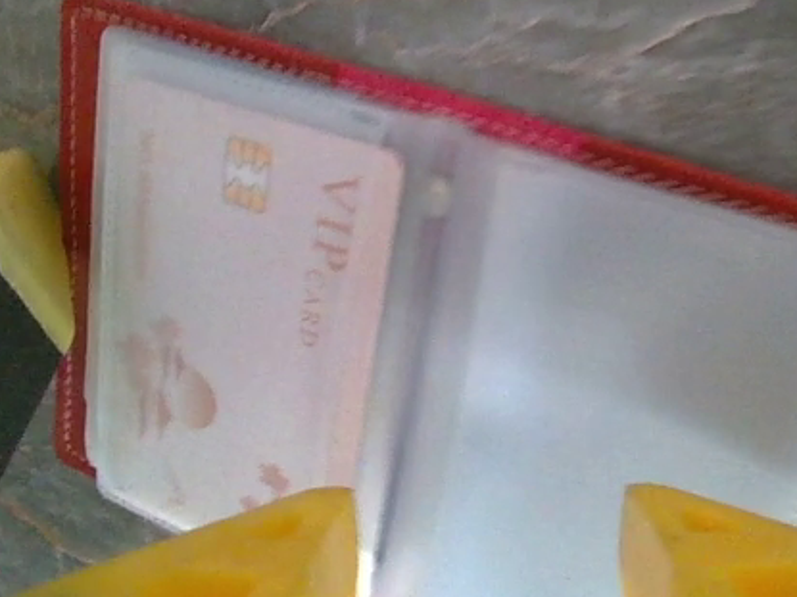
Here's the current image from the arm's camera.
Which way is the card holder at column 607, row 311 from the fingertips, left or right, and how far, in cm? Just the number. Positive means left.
-1.8
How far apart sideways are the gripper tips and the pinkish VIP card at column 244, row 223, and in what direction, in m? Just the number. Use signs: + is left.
+0.042
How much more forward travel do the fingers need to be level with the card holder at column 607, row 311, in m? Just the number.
0.029
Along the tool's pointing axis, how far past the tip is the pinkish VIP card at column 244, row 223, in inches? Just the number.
2.0
